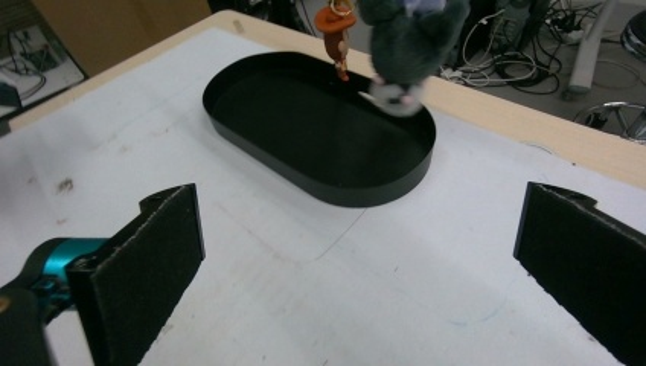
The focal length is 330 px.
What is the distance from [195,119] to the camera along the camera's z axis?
42.6cm

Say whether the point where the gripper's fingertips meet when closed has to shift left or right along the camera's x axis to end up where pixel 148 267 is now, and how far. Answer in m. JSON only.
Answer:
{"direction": "left", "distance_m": 0.045}

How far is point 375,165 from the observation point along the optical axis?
337 mm

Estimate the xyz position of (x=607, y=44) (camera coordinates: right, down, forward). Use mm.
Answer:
(1284, -620, 1486)

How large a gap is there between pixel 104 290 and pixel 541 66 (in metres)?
1.752

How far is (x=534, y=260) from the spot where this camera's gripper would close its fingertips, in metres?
0.055

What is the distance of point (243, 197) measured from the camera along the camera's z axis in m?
0.333

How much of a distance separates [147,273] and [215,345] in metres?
0.210

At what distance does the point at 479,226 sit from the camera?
0.282m

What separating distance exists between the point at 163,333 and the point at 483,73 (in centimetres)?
156.6

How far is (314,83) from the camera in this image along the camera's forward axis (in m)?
0.439

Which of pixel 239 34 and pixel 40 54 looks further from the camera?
pixel 40 54

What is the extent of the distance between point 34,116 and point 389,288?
1.945 ft

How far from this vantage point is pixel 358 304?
0.829 ft

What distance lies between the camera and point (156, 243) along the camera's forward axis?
0.071 metres

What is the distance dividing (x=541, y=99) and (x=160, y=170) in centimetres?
143.6

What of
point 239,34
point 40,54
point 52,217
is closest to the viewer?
point 52,217

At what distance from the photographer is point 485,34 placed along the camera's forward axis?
1.488 meters

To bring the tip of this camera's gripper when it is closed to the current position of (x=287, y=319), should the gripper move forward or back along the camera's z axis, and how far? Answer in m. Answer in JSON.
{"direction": "forward", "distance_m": 0.139}

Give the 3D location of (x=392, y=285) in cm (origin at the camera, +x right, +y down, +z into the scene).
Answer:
(5.4, 8.1, 25.9)

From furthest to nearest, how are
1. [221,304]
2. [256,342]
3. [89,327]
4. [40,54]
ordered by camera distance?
[40,54], [221,304], [256,342], [89,327]

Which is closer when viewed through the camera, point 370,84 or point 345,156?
point 345,156

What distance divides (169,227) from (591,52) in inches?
72.65

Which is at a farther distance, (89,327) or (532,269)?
(532,269)

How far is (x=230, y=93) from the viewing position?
45.2 cm

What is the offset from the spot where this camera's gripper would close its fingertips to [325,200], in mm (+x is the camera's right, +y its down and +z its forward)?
(-6, 10, 202)

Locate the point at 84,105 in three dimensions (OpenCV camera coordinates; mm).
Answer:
(-351, -113, 484)
